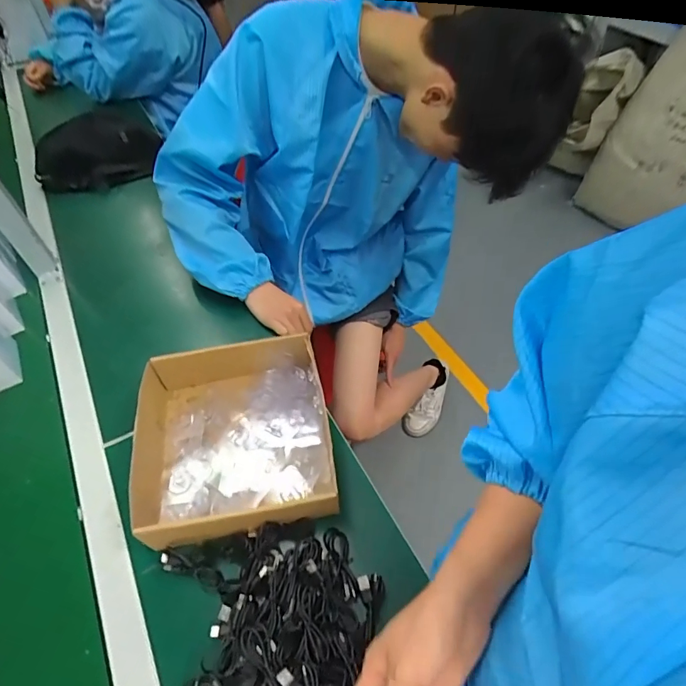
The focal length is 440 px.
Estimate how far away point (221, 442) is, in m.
0.542
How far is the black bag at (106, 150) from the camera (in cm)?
97.2
